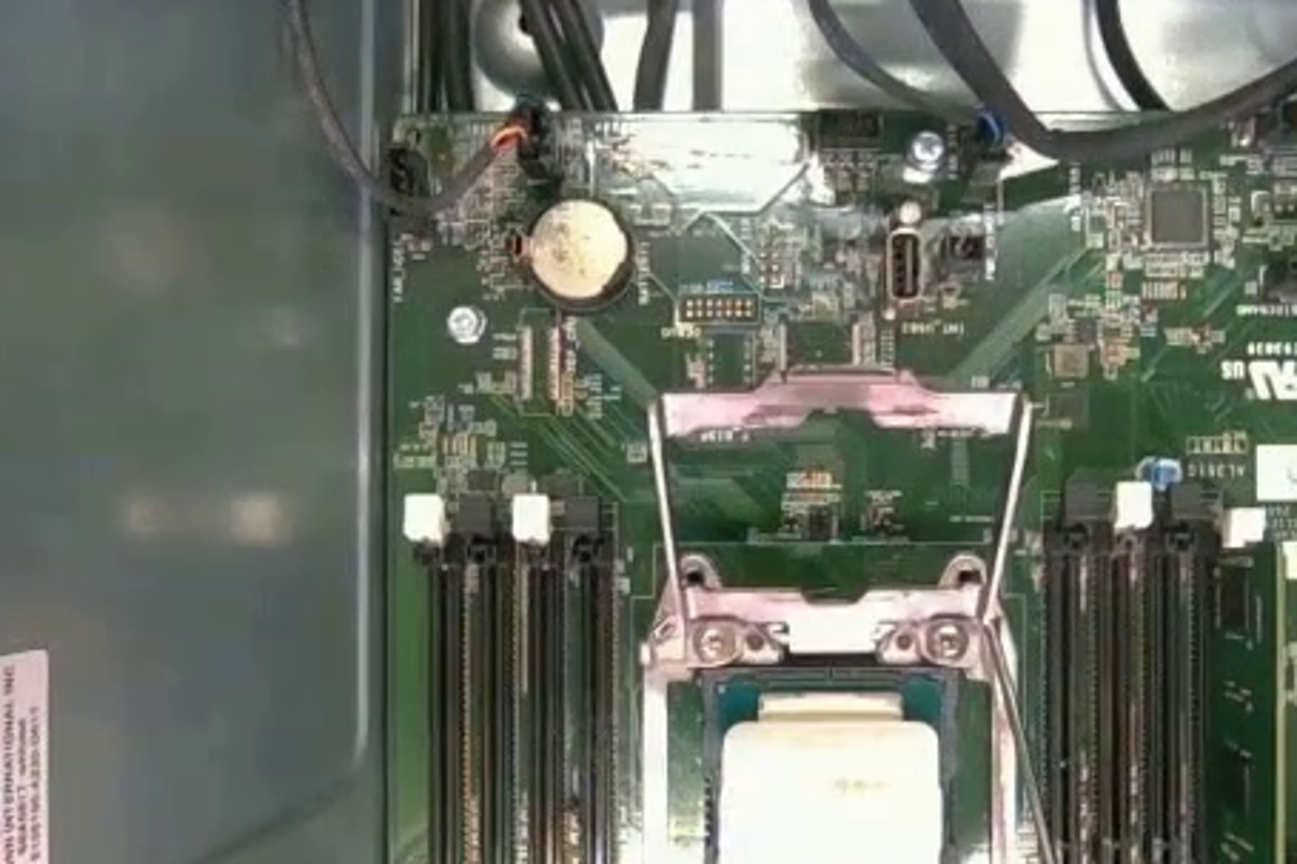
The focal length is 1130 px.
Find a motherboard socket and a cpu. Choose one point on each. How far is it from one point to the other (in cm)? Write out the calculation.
Motherboard socket: at (816, 645), depth ≈ 22.7 cm
Cpu: at (816, 802), depth ≈ 22.4 cm
Offset in the image plane ≈ 3.1 cm
Depth offset = 22.7 − 22.4 = 0.3 cm
Straight-line distance = √(offset in the image plane² + depth offset²) = √(3.1² + 0.3²) = 3.1 cm
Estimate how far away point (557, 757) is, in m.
0.230
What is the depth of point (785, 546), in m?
0.233
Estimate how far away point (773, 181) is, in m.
0.234
